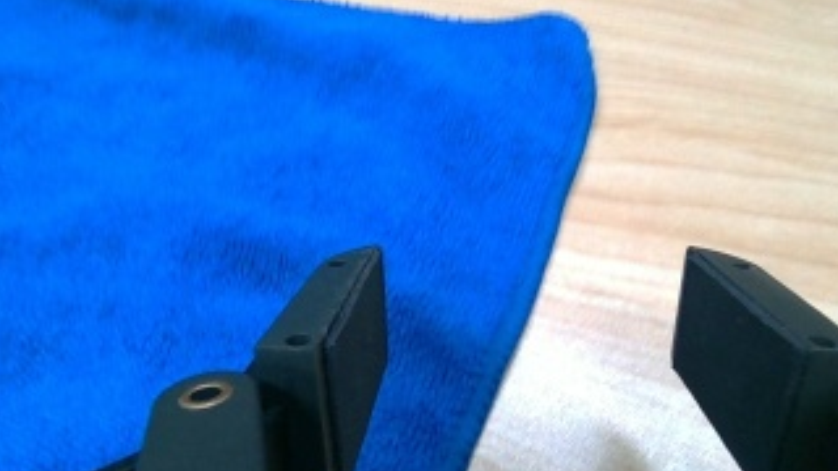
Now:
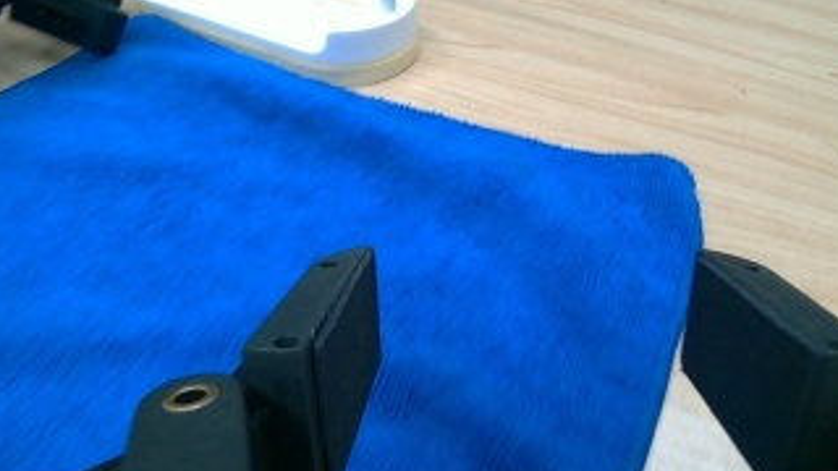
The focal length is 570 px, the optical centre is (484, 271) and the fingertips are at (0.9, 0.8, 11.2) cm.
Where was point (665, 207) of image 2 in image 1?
[555, 64]
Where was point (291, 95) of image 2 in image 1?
out of view
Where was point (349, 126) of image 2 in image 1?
[214, 14]
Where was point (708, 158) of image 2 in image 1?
[606, 17]
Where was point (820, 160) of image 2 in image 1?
[721, 11]
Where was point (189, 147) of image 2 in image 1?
[39, 52]
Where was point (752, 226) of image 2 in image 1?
[649, 76]
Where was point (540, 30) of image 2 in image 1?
out of view
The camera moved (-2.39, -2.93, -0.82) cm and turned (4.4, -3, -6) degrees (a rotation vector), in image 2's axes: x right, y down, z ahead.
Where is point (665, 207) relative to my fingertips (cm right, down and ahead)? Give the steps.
Match in image 1: (555, 64)
Lens distortion: small
With the camera's turn undone = (555, 64) rotated by (-4.4, 3, 6) degrees = (602, 121)
Parallax in y = 121 - 207 = -86 px
Pixels from centre = 121 - 271 = -150 px
Depth = (focal length * move down - pixels from centre * move ahead) / parallax = (570 * (-2.93) - (-150) * (-0.82)) / (-86) = (-1670.1 - 123) / (-86) = -1793.1 / (-86) = 20.8 cm
Right of the camera = (x - centre x) * depth / focal length = (665 - 484) * 20.8 / 570 = 6.6 cm
Down from the camera = (y - centre y) * depth / focal length = (207 - 271) * 20.8 / 570 = -2.3 cm
Offset = (right, down, depth) - fingertips = (6.6, -2.3, 20.8) - (0.9, 0.8, 11.2) = (5.7, -3.1, 9.6) cm
Between the fingers? no
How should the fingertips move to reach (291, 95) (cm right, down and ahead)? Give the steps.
Match in image 1: out of view, so can't triangulate
Depth by eye: about 24.1 cm
Right of the camera = (x - centre x) * depth / focal length = (291 - 484) * 24.1 / 570 = -8.2 cm
Down from the camera = (y - centre y) * depth / focal length = (95 - 271) * 24.1 / 570 = -7.4 cm
Offset = (right, down, depth) - fingertips = (-8.2, -7.4, 24.1) - (0.9, 0.8, 11.2) = (-9.1, -8.2, 12.9) cm
Between the fingers? no
